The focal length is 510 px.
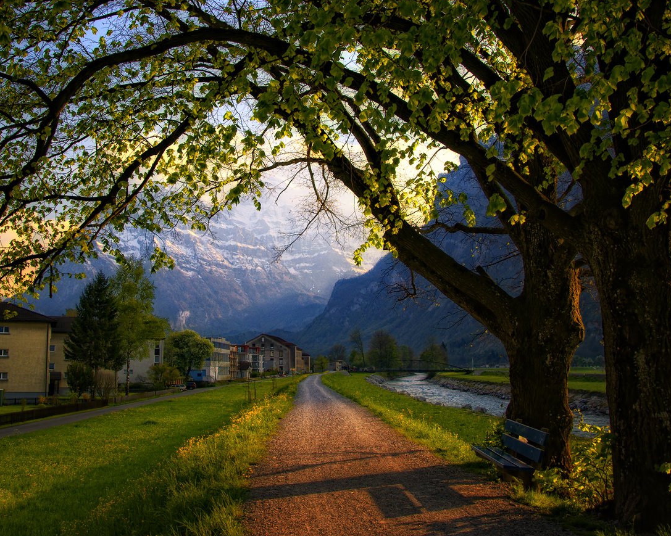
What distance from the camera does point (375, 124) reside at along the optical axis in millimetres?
5789

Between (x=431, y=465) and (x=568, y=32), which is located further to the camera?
(x=431, y=465)

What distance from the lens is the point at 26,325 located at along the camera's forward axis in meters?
56.6

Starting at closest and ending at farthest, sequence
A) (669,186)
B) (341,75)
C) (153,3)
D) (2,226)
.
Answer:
(341,75), (669,186), (153,3), (2,226)

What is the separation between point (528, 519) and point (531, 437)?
1878 mm

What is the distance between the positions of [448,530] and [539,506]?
1.85 meters

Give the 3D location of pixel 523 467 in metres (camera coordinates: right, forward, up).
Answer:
(2.99, 8.28, -3.18)

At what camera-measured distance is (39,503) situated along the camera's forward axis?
12.3m

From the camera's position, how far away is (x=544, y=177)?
9840 mm

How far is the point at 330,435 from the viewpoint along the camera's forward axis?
16.2 metres

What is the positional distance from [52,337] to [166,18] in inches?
2737

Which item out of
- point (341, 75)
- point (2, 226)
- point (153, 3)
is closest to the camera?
point (341, 75)

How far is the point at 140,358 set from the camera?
64445 millimetres

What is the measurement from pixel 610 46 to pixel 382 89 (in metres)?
3.03

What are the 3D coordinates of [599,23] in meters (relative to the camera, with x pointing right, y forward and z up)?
(2.74, 5.32, 2.54)

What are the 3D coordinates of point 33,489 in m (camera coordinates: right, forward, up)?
(-8.32, 13.96, -6.10)

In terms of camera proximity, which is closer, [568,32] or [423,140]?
[568,32]

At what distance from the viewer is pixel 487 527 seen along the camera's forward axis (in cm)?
674

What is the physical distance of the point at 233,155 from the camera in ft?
28.6

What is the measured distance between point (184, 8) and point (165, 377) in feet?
237

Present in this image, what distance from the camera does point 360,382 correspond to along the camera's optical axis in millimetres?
74457

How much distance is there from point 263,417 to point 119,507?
11.4 m

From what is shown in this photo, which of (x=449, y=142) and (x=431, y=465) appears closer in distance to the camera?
(x=449, y=142)
